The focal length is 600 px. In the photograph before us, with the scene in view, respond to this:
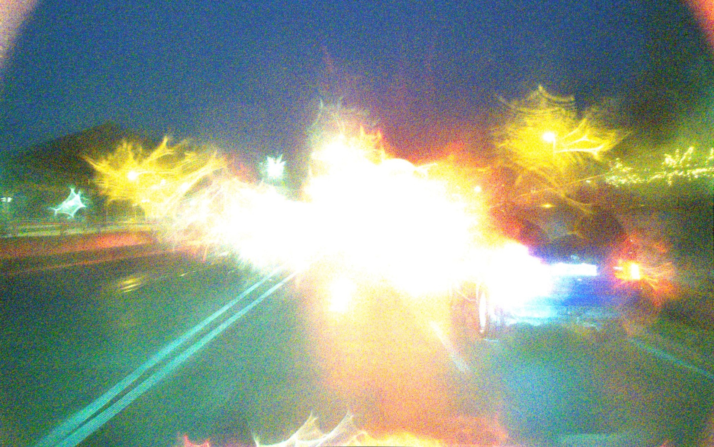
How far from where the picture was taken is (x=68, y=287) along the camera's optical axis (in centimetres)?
1242

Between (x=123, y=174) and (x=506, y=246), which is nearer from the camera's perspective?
(x=506, y=246)

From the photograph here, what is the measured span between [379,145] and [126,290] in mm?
61888

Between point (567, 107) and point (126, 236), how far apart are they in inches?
704

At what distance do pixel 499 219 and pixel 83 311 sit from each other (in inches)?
255

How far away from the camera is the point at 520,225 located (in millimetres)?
6872

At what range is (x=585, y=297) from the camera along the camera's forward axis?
6725mm

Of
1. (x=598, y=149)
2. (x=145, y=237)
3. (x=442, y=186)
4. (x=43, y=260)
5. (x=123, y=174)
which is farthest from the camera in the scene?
(x=442, y=186)

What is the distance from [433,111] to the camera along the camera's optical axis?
7220 centimetres

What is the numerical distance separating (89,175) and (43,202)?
176 inches

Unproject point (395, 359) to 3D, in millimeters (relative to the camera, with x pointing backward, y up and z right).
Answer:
(-6830, -1511, 376)

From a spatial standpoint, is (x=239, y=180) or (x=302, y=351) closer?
(x=302, y=351)

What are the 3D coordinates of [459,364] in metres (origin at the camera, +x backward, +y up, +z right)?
(-6.60, -1.51, 1.06)

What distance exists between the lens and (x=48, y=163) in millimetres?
45470

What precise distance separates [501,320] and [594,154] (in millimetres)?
2082

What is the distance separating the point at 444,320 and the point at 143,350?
4.51 meters

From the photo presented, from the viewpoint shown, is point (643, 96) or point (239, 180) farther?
point (643, 96)

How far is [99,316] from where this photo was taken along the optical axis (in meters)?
9.00

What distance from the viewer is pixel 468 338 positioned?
779 cm

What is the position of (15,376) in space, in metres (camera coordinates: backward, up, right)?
(-5.87, -1.46, -3.39)

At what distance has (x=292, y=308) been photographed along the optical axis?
397 inches

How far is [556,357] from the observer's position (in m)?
6.84

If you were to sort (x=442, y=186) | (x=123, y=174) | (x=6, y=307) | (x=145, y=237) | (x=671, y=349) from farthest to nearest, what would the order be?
(x=442, y=186)
(x=123, y=174)
(x=145, y=237)
(x=6, y=307)
(x=671, y=349)
